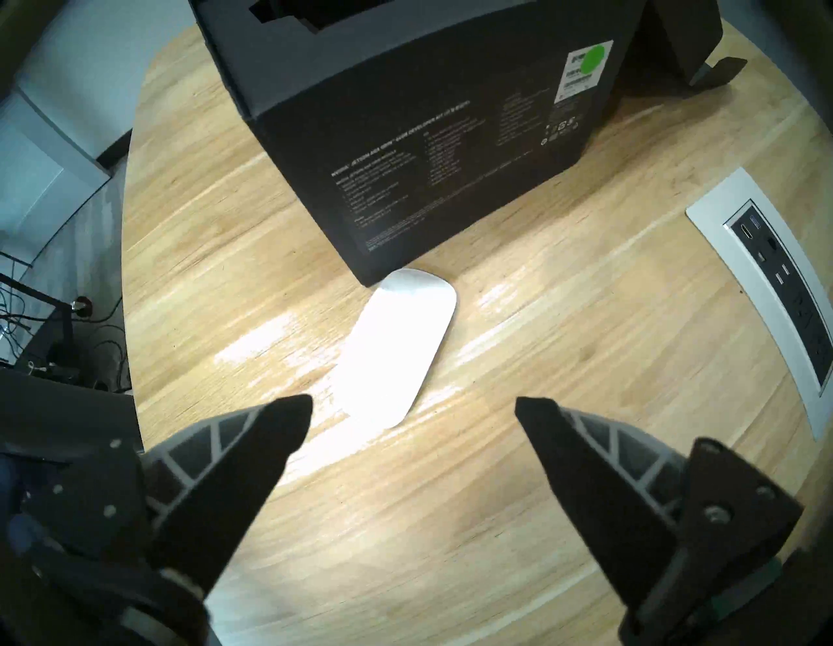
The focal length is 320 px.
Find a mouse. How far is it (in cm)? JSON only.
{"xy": [395, 348], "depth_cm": 20.7}
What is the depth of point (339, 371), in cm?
21.3
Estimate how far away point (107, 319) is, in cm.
115.0
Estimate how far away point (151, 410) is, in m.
0.232
